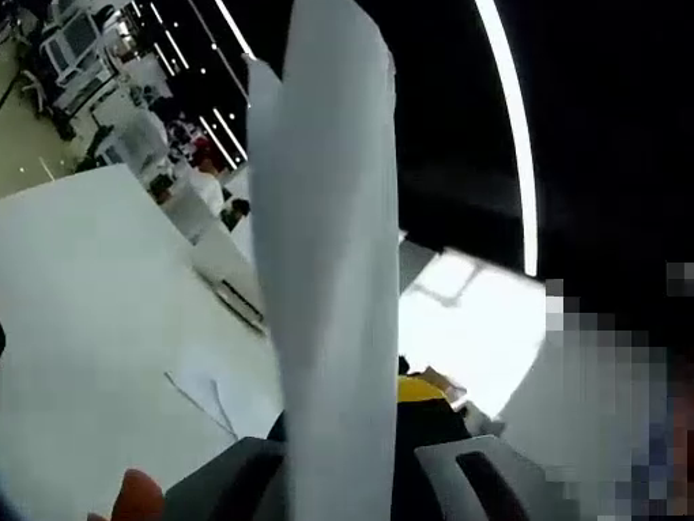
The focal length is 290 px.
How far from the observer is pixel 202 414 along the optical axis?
254 millimetres

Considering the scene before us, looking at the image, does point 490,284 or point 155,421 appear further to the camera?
point 490,284

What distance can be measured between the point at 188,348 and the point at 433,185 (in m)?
3.309

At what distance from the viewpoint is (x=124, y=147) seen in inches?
65.29

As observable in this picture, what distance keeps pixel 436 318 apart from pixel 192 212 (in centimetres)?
265.8

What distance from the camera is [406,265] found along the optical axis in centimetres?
388.2

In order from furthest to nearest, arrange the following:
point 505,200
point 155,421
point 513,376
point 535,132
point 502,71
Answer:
point 505,200
point 513,376
point 535,132
point 502,71
point 155,421

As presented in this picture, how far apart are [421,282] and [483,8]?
308.6 cm

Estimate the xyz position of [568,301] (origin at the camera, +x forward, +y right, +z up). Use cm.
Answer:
(237.1, 233.4, -48.6)

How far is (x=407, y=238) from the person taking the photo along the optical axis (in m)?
4.272

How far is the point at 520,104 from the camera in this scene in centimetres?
133.9

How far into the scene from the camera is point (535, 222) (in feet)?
6.490

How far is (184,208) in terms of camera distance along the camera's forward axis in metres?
1.558

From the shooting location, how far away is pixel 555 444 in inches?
60.27

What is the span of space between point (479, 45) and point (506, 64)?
648 millimetres

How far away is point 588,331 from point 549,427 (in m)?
1.049

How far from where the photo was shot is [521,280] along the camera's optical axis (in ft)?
9.402

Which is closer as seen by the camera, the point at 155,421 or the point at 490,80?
the point at 155,421

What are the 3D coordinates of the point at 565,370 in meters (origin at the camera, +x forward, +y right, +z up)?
(1.931, 1.977, -1.067)

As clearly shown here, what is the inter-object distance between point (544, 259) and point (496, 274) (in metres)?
0.681

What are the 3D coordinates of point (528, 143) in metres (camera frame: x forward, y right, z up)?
(1.520, 1.211, 0.764)

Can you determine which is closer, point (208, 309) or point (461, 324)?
point (208, 309)

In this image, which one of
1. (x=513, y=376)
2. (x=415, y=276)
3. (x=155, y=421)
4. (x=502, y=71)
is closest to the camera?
(x=155, y=421)
